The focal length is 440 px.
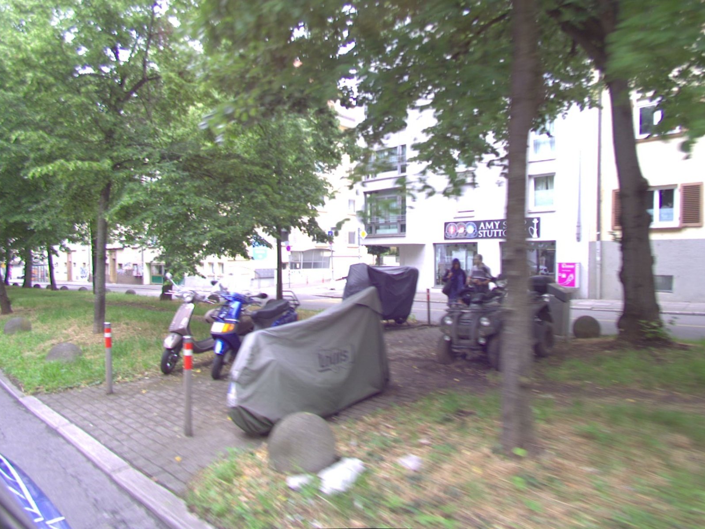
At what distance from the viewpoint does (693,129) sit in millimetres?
2595

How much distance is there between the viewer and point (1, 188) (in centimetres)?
1300

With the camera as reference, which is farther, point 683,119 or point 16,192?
point 16,192

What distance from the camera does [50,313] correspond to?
12631mm

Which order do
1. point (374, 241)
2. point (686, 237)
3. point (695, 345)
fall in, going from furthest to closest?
point (374, 241) > point (686, 237) > point (695, 345)

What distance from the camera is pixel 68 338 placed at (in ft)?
28.0

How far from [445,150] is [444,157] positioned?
0.10m

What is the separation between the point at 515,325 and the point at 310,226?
7479mm

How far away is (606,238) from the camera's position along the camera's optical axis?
15700 millimetres

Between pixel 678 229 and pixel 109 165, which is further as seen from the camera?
pixel 678 229

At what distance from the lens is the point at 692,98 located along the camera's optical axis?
2638mm

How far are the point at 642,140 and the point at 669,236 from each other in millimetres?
10254

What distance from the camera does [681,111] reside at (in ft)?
9.25

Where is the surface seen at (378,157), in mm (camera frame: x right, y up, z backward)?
(235, 917, -3845)

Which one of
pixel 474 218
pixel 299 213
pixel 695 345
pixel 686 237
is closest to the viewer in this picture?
pixel 695 345

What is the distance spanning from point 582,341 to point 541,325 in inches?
55.6

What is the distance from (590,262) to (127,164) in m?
15.3

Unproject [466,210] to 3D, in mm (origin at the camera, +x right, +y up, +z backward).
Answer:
(5209, 2376, -19837)

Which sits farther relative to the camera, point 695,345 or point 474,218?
point 474,218

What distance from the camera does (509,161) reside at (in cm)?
317

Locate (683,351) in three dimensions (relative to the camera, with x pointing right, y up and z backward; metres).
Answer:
(4.20, -1.07, -5.42)

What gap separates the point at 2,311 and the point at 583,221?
65.6 ft

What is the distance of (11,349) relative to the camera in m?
7.42
